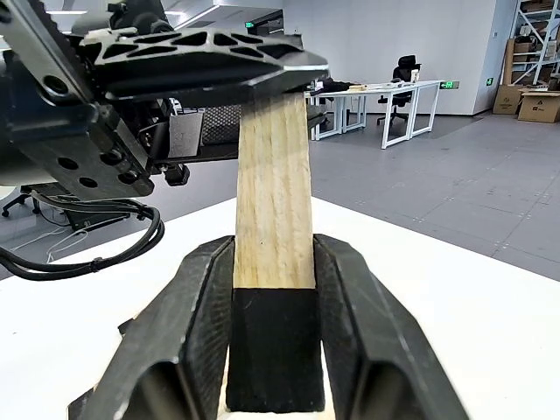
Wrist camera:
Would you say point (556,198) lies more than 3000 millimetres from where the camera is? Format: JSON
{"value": false}
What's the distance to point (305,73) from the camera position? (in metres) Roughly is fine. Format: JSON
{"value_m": 0.10}
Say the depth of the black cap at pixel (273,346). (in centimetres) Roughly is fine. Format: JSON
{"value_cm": 8}
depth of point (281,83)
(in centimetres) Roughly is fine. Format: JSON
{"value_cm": 10}
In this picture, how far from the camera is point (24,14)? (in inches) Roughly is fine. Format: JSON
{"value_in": 3}
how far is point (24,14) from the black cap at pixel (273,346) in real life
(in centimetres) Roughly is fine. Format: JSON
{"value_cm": 12}
